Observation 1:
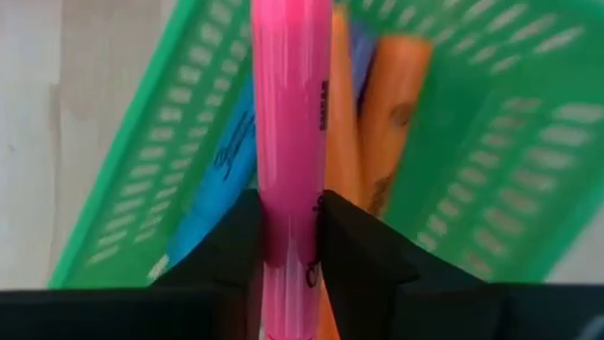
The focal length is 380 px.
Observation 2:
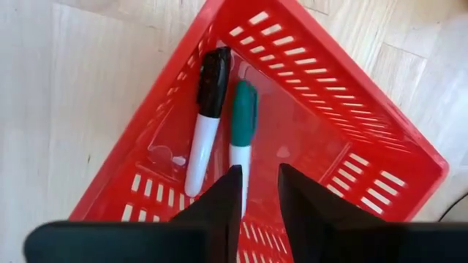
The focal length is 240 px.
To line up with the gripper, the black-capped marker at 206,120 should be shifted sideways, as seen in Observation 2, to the right.
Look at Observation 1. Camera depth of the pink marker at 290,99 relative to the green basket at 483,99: closer.
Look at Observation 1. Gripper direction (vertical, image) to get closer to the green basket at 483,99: up.
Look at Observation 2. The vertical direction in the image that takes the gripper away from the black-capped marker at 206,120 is down.
